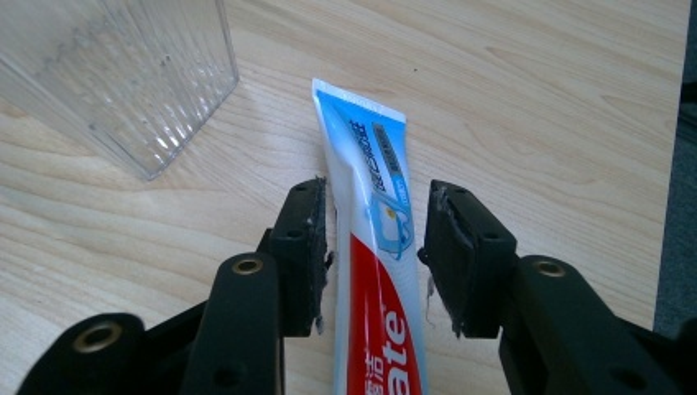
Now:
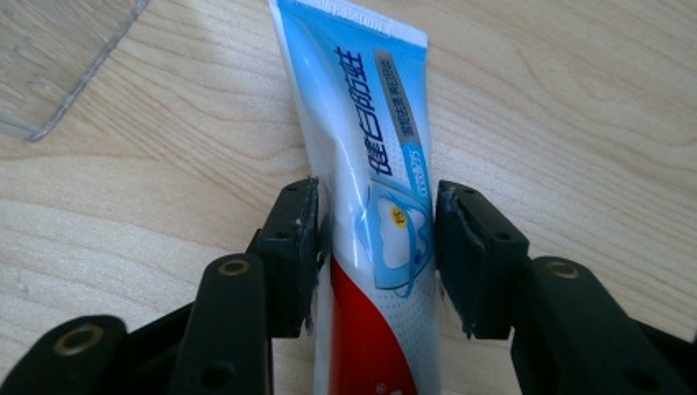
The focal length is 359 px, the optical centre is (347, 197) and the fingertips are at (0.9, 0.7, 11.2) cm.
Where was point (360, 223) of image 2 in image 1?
[366, 214]
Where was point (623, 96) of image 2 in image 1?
[539, 152]
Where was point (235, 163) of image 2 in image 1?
[279, 194]
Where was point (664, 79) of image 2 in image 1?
[566, 141]
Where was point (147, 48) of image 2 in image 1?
[224, 124]
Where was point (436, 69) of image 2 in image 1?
[412, 136]
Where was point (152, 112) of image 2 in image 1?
[225, 162]
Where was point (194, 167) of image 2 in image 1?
[252, 196]
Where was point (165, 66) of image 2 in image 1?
[235, 134]
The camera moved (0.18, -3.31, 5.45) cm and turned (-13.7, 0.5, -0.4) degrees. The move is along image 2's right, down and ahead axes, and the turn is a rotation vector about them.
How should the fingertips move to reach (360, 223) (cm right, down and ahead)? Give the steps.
In image 1: (366, 214)
Lens distortion: small
With the camera's turn undone = (366, 214) rotated by (13.7, -0.5, 0.4) degrees = (363, 127)
Disparity in y = 127 − 223 = -96 px
Pixels from centre = 127 − 197 = -70 px
Depth = (focal length × move down − pixels from centre × move ahead) / disparity = (359 × (-3.31) − (-70) × 5.45) / (-96) = (-1188.29 − (-381.5)) / (-96) = -806.79 / (-96) = 8.4 cm
Right of the camera = (x − centre x) × depth / focal length = (360 − 347) × 8.4 / 359 = 0.3 cm
Down from the camera = (y − centre y) × depth / focal length = (223 − 197) × 8.4 / 359 = 0.6 cm
Offset = (right, down, depth) − fingertips = (0.3, 0.6, 8.4) − (0.9, 0.7, 11.2) = (-0.6, -0.1, -2.8) cm
Would the fingertips close on that exact spot? maybe
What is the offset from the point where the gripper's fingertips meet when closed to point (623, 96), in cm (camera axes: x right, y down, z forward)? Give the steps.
In image 1: (539, 152)
Lens distortion: small
With the camera's turn undone = (539, 152) rotated by (13.7, -0.5, 0.4) degrees = (547, 62)
Disparity in x = 547 − 623 = -76 px
Pixels from centre = 547 − 347 = 200 px
Depth = (focal length × move right − pixels from centre × move ahead) / disparity = (359 × 0.18 − 200 × 5.45) / (-76) = (64.62 − 1090) / (-76) = -1025.38 / (-76) = 13.5 cm
Right of the camera ≈ 10.5 cm
Down from the camera ≈ -3.9 cm
Offset = (right, down, depth) − fingertips = (10.5, -3.9, 13.5) − (0.9, 0.7, 11.2) = (9.6, -4.6, 2.3) cm
Would the fingertips close on that exact spot? no
